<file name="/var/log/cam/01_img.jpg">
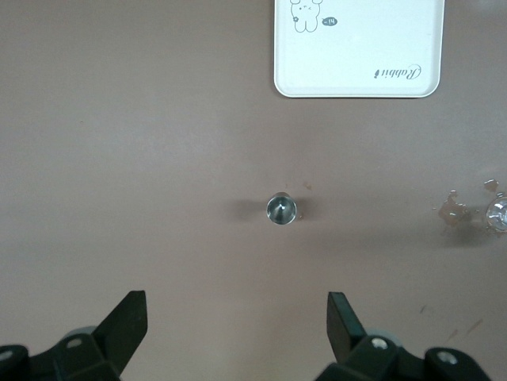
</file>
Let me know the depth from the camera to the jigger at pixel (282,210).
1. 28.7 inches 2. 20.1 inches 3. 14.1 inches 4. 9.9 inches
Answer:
2. 20.1 inches
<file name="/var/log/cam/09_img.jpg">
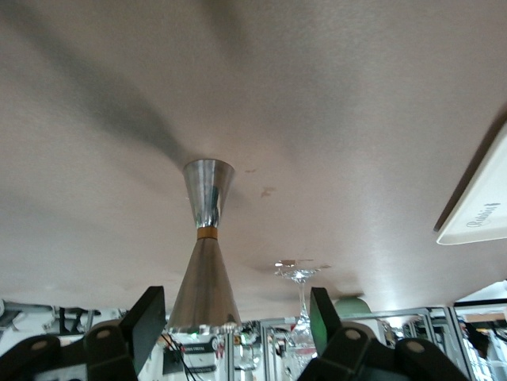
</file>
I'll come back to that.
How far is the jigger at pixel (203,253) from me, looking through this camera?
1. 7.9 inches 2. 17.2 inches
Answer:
1. 7.9 inches
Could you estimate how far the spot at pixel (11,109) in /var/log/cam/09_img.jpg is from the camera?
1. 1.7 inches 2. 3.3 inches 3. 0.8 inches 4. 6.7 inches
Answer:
4. 6.7 inches
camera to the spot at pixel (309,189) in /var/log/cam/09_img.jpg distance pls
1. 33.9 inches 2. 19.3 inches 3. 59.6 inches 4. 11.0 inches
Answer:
4. 11.0 inches
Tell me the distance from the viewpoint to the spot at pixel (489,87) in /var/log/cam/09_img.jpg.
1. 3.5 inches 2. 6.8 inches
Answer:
2. 6.8 inches
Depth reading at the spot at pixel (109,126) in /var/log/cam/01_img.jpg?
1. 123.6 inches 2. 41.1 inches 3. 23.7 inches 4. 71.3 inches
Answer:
3. 23.7 inches
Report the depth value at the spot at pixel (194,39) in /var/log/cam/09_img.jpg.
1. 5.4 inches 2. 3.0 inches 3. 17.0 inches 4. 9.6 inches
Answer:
1. 5.4 inches
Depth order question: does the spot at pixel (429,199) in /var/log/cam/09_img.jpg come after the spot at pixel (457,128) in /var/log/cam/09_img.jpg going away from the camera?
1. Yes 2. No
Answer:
1. Yes
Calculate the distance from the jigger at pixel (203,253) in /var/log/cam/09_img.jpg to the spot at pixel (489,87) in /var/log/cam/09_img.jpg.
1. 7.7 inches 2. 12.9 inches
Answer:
1. 7.7 inches
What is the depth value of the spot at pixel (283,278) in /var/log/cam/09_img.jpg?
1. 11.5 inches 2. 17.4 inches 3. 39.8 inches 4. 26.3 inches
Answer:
4. 26.3 inches
